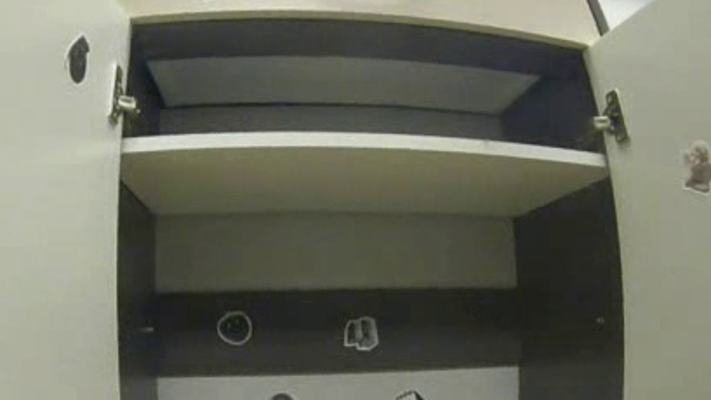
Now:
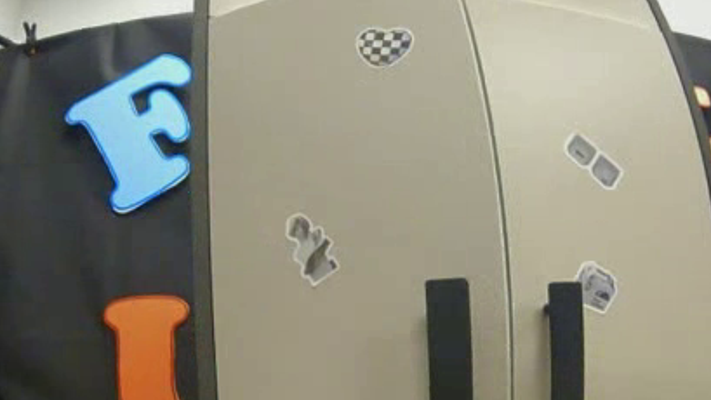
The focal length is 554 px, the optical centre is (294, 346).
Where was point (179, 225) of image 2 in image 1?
hidden
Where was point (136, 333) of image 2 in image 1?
hidden
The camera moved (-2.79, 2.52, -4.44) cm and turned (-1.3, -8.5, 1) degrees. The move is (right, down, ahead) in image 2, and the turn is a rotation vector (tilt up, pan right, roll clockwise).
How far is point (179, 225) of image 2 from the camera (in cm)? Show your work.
Match in image 1: hidden, so can't triangulate
Estimated depth ≈ 96.1 cm
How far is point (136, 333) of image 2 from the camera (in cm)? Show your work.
Match in image 1: hidden, so can't triangulate
Estimated depth ≈ 94.2 cm
